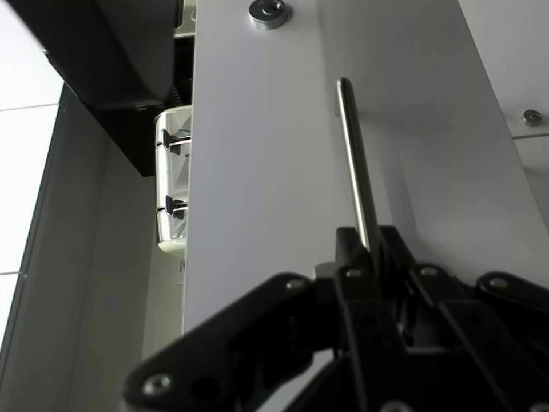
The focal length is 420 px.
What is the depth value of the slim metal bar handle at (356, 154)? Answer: approximately 16.4 cm
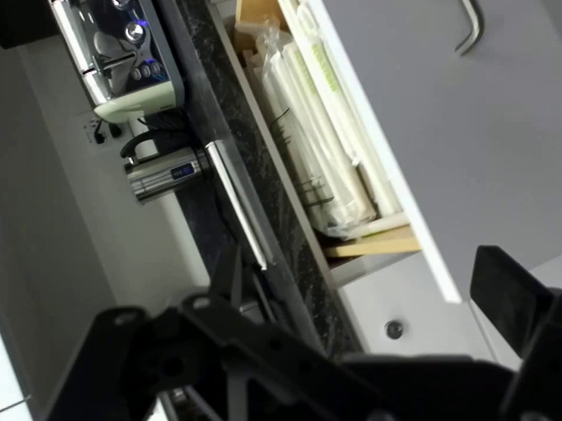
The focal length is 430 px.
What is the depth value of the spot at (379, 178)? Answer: approximately 50.1 cm
